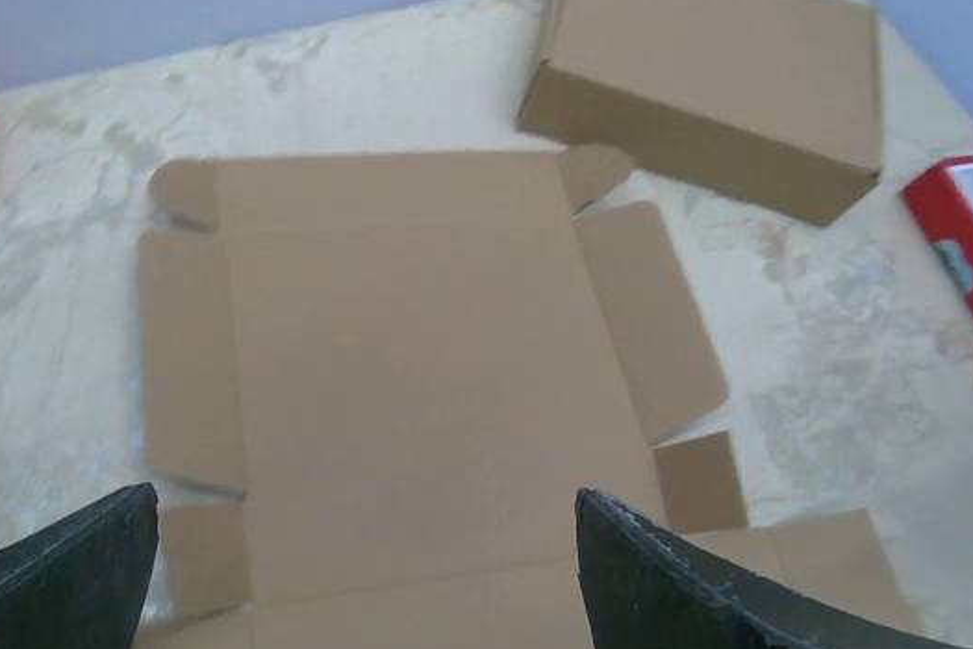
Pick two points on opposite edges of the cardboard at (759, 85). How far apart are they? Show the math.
Real span ≈ 26.5 cm
Edges: (545, 16), (881, 125)
Span in the image = √((881 - 545)² + (125 - 16)²) = 353 px
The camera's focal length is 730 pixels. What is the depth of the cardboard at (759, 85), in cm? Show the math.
Depth = focal length · real span / span in the image = 730 · 26.5 / 353 = 54.8 cm
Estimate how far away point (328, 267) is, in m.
0.48
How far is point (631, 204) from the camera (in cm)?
51.4
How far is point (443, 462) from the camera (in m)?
0.44
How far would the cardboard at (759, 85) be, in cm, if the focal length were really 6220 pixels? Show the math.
Depth = focal length · real span / span in the image = 6220 · 26.5 / 353 = 466.9 cm
